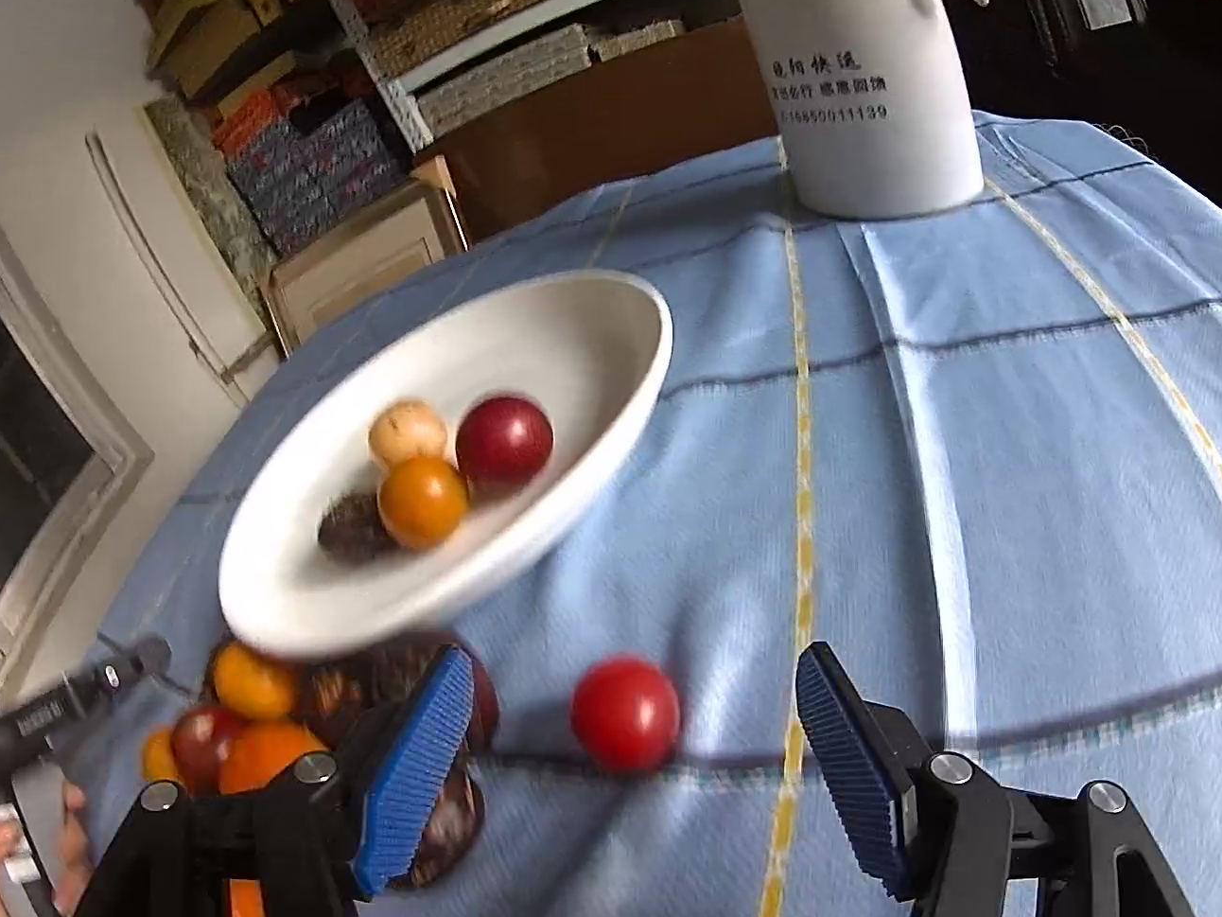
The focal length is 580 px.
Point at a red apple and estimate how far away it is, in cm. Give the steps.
Position in the image: (503, 441)
Endpoints: (456, 441), (552, 441)
Span in the image = 552 - 456 = 96 px
Physical span: about 3.8 cm
Distance from the camera = focal length * physical span / span in the image = 580 * 3.8 / 96 = 23.0 cm
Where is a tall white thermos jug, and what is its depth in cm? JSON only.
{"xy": [850, 35], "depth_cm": 23.5}
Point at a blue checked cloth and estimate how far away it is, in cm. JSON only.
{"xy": [1103, 462], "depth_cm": 14.5}
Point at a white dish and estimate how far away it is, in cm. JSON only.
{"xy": [583, 343], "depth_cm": 30.4}
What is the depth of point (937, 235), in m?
0.281
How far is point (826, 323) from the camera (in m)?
0.255
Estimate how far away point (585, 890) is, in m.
0.123
